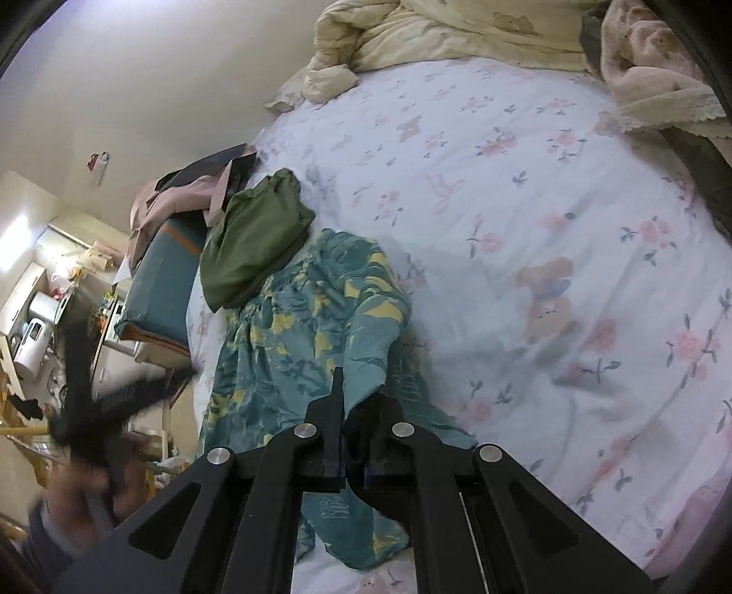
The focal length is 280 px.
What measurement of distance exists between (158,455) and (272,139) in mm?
2381

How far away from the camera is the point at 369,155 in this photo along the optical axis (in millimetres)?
434

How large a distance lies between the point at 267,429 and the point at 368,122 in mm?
573

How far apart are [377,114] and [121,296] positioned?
329.5 cm

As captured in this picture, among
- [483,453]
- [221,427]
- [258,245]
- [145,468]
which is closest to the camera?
[483,453]

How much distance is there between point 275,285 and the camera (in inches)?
17.13

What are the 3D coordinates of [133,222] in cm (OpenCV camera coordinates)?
(-130.2, -47.8, 121.8)

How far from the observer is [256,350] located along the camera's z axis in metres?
0.39

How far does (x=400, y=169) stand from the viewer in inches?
14.24

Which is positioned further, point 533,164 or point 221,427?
point 221,427

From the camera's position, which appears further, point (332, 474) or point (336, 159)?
point (336, 159)

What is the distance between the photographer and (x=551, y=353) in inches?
6.49

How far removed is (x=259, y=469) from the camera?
0.203 feet

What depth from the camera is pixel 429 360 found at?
23.5cm

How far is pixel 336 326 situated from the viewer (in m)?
0.31

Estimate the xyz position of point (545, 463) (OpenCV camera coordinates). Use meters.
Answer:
(0.129, 0.108, 0.136)

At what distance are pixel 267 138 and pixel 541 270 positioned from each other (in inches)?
53.45
